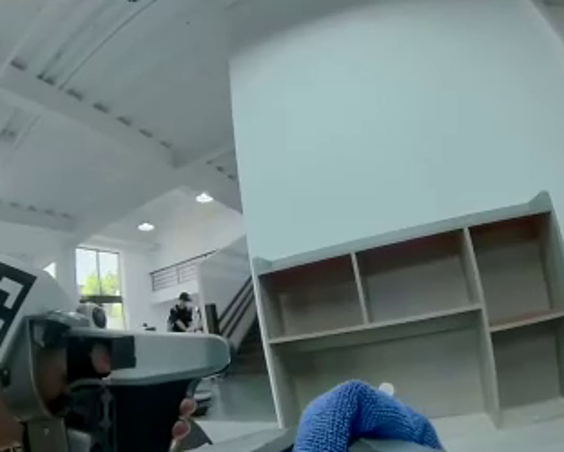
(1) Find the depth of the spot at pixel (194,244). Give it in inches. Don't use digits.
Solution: one hundred sixty-one inches
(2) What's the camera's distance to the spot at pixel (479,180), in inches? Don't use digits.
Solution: twenty-nine inches
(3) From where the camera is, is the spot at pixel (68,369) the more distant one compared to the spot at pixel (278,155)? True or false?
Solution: false
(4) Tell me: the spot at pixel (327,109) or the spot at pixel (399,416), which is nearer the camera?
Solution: the spot at pixel (399,416)
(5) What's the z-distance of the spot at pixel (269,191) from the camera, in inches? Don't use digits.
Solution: forty-two inches
